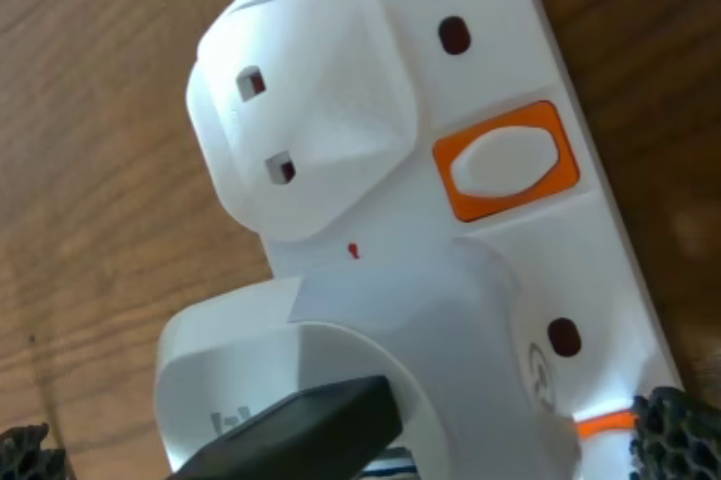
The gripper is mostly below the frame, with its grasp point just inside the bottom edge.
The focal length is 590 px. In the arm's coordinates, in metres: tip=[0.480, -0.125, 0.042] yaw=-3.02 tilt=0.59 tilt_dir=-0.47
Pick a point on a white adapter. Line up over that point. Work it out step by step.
White adapter: pixel (393, 137)
Going straight down, the gripper lands at: (427, 369)
Error right in the image ~ 0.003 m
Error up in the image ~ 0.052 m
Image right, in the arm's axes = (cos(yaw), sin(yaw)) = (cos(-3.02), sin(-3.02)) = (-0.993, -0.121)
Image up, in the arm's axes = (-sin(yaw), cos(yaw)) = (0.121, -0.993)
Move = error right * image right + error up * image up = 0.003 * (-0.993, -0.121) + 0.052 * (0.121, -0.993) = (0.003, -0.052) m
New position = tip + move = (0.480, -0.125) + (0.003, -0.052) = (0.483, -0.177) m
Distance to move = sqrt(0.003**2 + (-0.052)**2) = 0.052 m
Lined up to begin with (within 0.02 m)? 0.052 >= 0.02, so no
